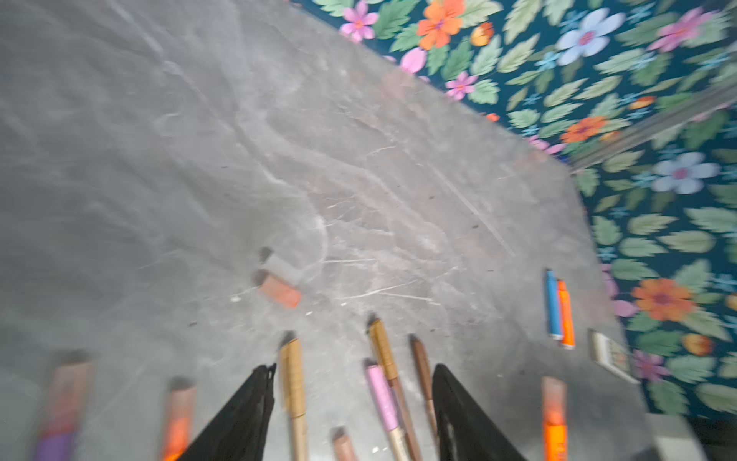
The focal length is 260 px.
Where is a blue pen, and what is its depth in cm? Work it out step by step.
Location: (554, 303)
Opposite edges: (552, 272), (556, 339)
Span in pixels = sqrt((556 - 552)^2 + (339 - 272)^2) = 67 px
Physical span ≈ 11.5 cm
Depth = focal length * physical span / span in pixels = 260 * 11.5 / 67 = 44.6 cm
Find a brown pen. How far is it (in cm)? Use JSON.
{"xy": [377, 332], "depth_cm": 27.7}
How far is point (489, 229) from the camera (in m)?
0.45
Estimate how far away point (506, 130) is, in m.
0.60
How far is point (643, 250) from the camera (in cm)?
61.3
